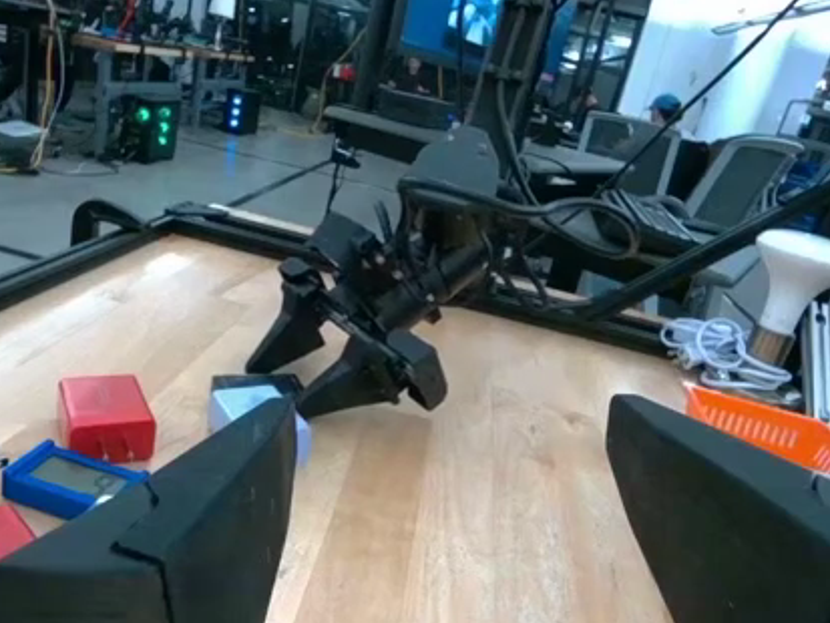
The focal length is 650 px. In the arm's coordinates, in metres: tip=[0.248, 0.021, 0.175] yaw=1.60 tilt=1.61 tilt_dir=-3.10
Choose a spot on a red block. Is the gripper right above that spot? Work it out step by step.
Red block: at (105, 414)
Where the gripper would land: below the picture
Error right in the picture ≈ -0.143 m
Error up in the picture ≈ 0.230 m
Picture right, in the arm's axes = (cos(yaw), sin(yaw)) = (cos(1.60), sin(1.60)) = (-0.029, 1.000)
Picture up, in the arm's axes = (-sin(yaw), cos(yaw)) = (-1.000, -0.029)
Move = error right * picture right + error up * picture up = -0.143 * (-0.029, 1.000) + 0.230 * (-1.000, -0.029) = (-0.226, -0.150) m
New position = tip + move = (0.248, 0.021) + (-0.226, -0.150) = (0.022, -0.129) m
Distance to move = sqrt((-0.226)^2 + (-0.150)^2) = 0.271 m
Lined up (within 0.02 m)? 0.271 >= 0.02, so no
